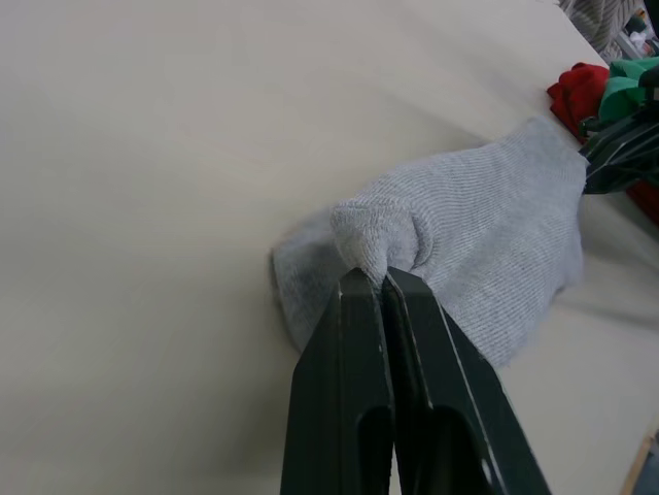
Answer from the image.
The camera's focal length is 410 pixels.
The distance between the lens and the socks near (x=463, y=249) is 5.1 inches.
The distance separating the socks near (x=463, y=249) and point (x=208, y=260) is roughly 3.1 inches.
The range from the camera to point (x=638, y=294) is 9.4 inches.
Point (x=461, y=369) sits 2.5 inches from the camera.
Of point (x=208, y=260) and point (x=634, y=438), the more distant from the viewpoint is point (x=634, y=438).
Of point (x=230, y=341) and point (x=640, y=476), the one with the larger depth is point (x=640, y=476).
